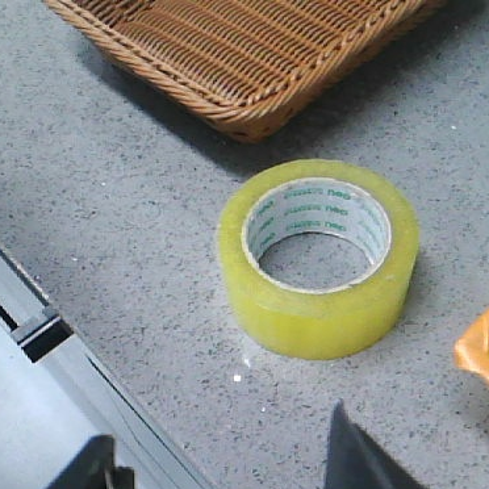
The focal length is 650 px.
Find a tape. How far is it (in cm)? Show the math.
Pixel: (343, 200)
Endpoints: (318, 161), (318, 358)
Size in the image = 358 - 161 = 197 px
Physical size ~ 11.7 cm
Distance = focal length * physical size / size in the image = 650 * 11.7 / 197 = 38.6 cm
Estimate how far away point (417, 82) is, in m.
0.48
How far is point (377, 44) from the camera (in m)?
0.46
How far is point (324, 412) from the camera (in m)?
0.35
